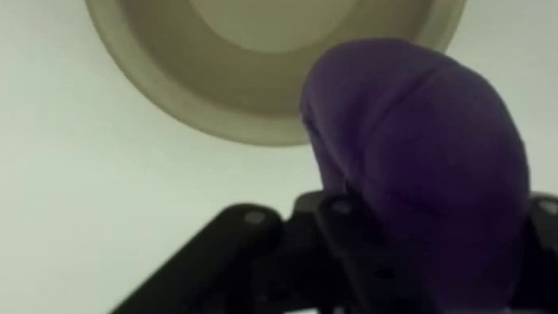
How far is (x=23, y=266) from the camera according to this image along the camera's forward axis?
11.77 inches

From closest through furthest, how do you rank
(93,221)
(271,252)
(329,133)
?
(271,252), (329,133), (93,221)

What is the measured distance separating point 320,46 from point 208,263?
0.587 feet

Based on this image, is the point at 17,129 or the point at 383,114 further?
the point at 17,129

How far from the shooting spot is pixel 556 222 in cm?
12.1

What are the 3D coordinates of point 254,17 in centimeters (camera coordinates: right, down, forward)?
(-1.1, -6.4, 26.6)

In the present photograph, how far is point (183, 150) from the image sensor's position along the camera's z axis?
286 mm

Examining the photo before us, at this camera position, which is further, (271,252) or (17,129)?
(17,129)

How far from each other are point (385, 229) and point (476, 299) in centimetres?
2.4

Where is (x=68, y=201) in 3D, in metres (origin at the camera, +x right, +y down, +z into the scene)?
(-0.101, 0.021, 0.290)

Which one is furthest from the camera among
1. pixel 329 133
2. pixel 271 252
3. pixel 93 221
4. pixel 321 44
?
pixel 93 221

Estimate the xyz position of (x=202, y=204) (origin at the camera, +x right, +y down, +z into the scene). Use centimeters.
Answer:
(-3.8, 2.3, 29.5)

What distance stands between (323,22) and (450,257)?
0.550ft

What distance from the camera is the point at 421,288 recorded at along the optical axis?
0.096m

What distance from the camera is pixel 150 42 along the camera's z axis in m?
0.243

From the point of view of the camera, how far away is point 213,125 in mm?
251

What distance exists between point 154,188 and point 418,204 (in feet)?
0.619

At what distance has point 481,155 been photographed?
0.411ft

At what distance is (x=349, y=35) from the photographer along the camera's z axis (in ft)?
0.877

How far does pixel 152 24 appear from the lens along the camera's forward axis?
9.69 inches

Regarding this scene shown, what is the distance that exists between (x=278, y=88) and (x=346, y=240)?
0.157 meters

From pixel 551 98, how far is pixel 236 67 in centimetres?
15.8
